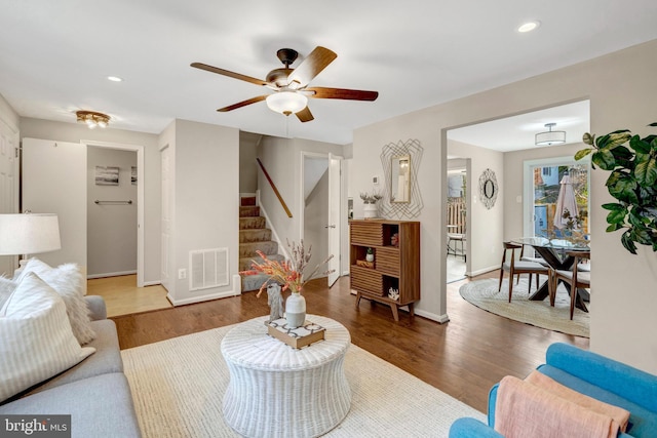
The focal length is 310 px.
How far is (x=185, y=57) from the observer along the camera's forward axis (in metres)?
2.38

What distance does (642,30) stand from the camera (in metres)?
1.99

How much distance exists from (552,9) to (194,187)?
13.0ft

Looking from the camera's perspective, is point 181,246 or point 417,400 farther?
point 181,246

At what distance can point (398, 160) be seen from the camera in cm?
392

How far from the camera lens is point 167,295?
435cm

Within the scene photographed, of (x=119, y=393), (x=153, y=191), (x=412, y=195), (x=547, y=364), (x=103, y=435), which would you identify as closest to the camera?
(x=103, y=435)

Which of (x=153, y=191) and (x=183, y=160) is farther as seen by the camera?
(x=153, y=191)

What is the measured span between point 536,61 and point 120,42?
3093 millimetres

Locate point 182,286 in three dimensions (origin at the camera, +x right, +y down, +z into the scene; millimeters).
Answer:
(-1930, 894, 4070)

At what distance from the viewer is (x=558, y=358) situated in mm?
1552

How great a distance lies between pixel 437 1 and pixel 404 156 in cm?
217

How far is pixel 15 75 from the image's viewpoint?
271cm

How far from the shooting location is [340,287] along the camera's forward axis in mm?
4996

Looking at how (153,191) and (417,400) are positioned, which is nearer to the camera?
(417,400)

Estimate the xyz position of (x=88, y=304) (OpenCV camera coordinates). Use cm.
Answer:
(-175, 62, 226)

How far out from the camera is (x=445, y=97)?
127 inches

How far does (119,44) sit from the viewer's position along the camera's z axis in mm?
2186

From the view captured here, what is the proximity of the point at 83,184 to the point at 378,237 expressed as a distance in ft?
13.3

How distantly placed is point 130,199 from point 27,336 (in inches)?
202

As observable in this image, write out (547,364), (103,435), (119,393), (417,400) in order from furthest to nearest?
(417,400)
(547,364)
(119,393)
(103,435)

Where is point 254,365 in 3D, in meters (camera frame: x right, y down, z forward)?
(-0.40, 0.79, 1.66)

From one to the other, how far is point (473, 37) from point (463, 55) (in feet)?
0.87
